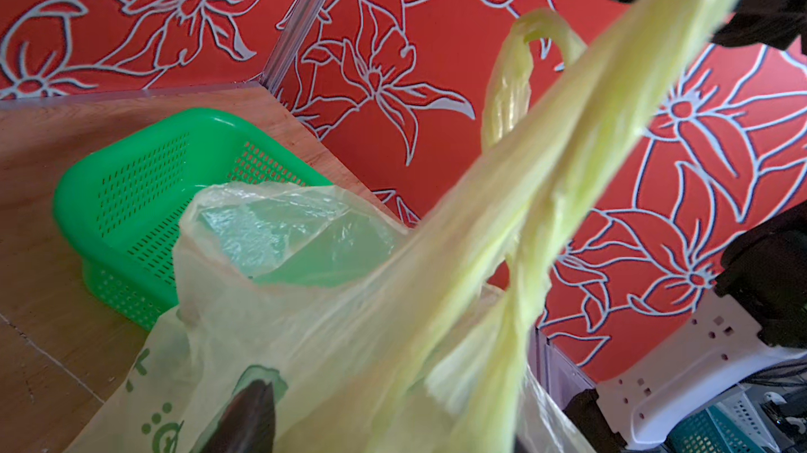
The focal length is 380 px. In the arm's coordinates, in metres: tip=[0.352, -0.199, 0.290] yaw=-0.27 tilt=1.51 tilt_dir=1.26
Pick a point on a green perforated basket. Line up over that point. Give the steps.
Green perforated basket: pixel (125, 191)
Going straight down, the gripper lands at: (367, 396)
Error right in the picture ~ -0.141 m
Error up in the picture ~ 0.251 m
Picture right, in the arm's axes = (cos(yaw), sin(yaw)) = (cos(-0.27), sin(-0.27)) = (0.964, -0.267)
Picture up, in the arm's axes = (-sin(yaw), cos(yaw)) = (0.267, 0.964)
Move = error right * picture right + error up * picture up = -0.141 * (0.964, -0.267) + 0.251 * (0.267, 0.964) = (-0.069, 0.280) m
Goal = tip + move = (0.352, -0.199) + (-0.069, 0.280) = (0.283, 0.081) m
Length of the move = sqrt((-0.069)**2 + 0.280**2) = 0.288 m
Lined up before the move (within 0.02 m)? 0.288 >= 0.02, so no
